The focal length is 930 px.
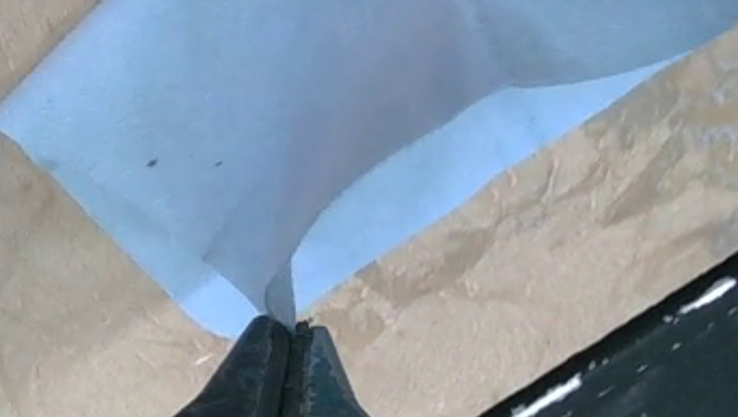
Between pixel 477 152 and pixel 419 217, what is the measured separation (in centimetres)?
1.7

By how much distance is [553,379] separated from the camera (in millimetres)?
213

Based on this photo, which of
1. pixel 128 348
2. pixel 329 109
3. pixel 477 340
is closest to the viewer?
pixel 329 109

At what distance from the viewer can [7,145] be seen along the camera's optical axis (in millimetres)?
148

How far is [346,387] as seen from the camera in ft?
0.365

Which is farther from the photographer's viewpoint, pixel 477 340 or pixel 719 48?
pixel 477 340

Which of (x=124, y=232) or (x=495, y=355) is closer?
(x=124, y=232)

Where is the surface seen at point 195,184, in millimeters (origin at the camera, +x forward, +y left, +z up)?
(158, 30, 4)

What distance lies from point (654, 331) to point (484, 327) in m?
0.041

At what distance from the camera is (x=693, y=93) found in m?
0.183

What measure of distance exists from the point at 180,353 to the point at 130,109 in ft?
0.177

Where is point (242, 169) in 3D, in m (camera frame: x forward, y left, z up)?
(0.158, 0.022, 0.007)

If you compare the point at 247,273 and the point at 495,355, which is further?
the point at 495,355

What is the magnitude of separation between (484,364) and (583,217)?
40 millimetres

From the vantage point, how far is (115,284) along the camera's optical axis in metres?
0.167

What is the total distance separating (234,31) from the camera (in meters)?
0.146

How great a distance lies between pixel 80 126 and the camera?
0.487 ft

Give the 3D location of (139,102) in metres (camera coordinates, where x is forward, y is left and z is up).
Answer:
(0.149, 0.037, 0.017)

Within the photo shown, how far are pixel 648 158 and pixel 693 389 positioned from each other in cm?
6.8

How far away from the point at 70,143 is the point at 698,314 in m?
0.142

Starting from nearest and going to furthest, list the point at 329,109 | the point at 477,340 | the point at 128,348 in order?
1. the point at 329,109
2. the point at 128,348
3. the point at 477,340

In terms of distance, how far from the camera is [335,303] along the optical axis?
18.5cm

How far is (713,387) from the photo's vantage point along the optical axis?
226 mm
